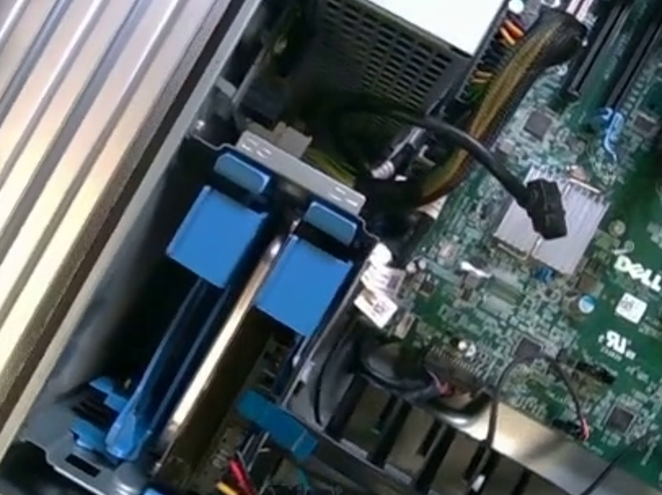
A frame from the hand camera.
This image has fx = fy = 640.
From the viewpoint of this photo, the disk located at (222, 357) is eight inches away.
From where the picture was taken, the surface at (548, 451) is about fourteen inches away.
The distance from the camera to the surface at (116, 433) is eight inches.
Looking through the camera, the surface at (256, 31) is about eight inches away.
